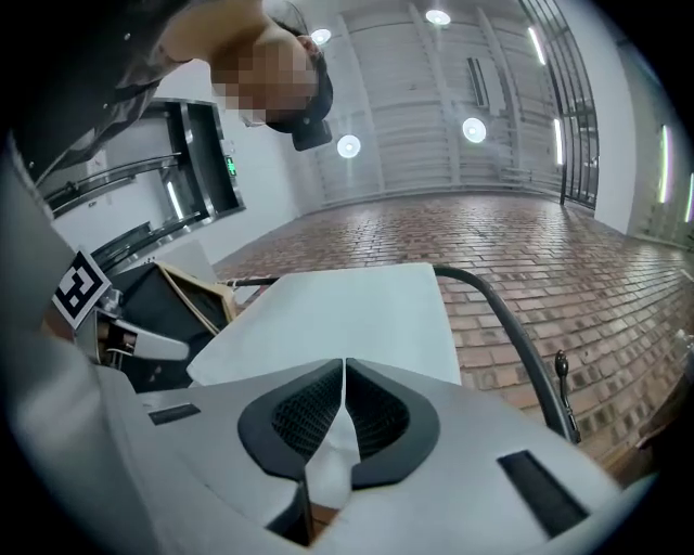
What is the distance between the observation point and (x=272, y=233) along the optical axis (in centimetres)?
259.5

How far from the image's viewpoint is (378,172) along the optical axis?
3725 mm

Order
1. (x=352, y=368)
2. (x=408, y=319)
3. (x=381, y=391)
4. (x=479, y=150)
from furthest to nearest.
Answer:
1. (x=479, y=150)
2. (x=408, y=319)
3. (x=352, y=368)
4. (x=381, y=391)

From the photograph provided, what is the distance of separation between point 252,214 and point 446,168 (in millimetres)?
4521

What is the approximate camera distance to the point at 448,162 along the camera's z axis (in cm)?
319.8

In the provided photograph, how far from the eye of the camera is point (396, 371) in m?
0.090

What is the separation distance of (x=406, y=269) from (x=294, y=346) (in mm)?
254

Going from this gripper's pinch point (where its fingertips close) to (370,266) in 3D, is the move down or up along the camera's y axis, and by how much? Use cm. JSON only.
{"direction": "up", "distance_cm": 11.0}

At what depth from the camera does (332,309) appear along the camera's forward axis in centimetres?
26.7

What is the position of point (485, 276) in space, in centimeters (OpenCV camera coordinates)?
(58.4, 0.1, 57.1)

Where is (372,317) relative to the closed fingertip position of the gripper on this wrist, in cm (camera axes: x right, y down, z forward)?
(4.3, 0.4, 12.1)

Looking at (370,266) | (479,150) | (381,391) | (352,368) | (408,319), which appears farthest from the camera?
(479,150)

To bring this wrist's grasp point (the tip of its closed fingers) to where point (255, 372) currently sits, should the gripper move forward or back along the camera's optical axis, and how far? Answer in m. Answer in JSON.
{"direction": "forward", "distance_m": 0.079}

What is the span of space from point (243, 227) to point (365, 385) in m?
2.985

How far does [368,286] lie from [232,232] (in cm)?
269.5

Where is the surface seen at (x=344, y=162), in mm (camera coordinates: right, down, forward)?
(-70, -3033, 3804)

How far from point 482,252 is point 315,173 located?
178.56 inches

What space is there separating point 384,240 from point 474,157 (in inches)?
171.36

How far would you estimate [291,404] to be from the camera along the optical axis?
0.066m

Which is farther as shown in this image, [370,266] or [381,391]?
[370,266]

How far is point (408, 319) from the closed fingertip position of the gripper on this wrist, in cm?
13.5

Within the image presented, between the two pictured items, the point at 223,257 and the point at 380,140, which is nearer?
the point at 223,257

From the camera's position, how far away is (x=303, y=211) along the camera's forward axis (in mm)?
4021

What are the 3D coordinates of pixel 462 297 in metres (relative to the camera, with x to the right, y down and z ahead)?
(0.416, 0.075, 0.516)

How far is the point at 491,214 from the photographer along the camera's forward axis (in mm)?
1296

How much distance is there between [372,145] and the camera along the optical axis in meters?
3.429
